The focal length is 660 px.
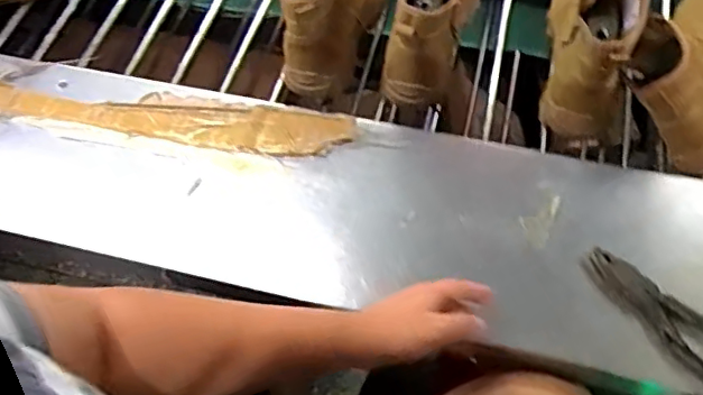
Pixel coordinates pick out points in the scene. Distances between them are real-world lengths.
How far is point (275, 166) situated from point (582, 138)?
37.4cm

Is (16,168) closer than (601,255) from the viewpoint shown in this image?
No

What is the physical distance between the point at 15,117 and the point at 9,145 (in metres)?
0.036

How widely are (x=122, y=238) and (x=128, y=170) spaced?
93 millimetres

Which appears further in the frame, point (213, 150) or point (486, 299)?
point (213, 150)

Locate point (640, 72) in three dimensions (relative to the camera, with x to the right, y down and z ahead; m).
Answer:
(0.362, -0.156, 0.815)

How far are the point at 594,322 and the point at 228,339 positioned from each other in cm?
36.9

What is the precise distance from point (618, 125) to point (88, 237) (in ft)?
3.346

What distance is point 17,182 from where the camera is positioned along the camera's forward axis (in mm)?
797

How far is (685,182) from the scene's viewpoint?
753 mm

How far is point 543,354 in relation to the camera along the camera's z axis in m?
0.668

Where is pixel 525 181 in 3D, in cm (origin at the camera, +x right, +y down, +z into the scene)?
(20.0, -1.9, 75.7)

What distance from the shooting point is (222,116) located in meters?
0.820

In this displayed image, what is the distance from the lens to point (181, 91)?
2.770 ft

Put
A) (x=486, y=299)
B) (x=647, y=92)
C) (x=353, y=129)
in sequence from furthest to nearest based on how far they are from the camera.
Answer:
1. (x=353, y=129)
2. (x=647, y=92)
3. (x=486, y=299)

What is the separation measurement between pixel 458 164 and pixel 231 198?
0.874ft

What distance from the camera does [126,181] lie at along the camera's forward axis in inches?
30.85

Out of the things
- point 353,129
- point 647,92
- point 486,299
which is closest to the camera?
point 486,299

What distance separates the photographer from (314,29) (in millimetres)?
775

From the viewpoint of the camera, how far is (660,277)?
704 millimetres

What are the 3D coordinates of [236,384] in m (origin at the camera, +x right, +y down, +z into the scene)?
(-0.093, 0.150, 0.544)

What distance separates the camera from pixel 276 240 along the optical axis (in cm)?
73.3
